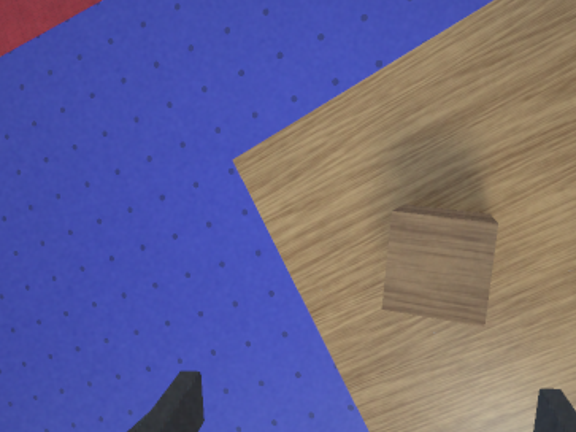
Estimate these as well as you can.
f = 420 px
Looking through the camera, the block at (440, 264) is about 21.5 cm away.
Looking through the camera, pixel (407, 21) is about 26.3 cm away.
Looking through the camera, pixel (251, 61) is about 30.8 cm away.
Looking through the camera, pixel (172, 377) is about 36.2 cm away.
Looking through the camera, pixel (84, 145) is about 37.3 cm away.
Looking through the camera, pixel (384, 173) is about 27.7 cm away.
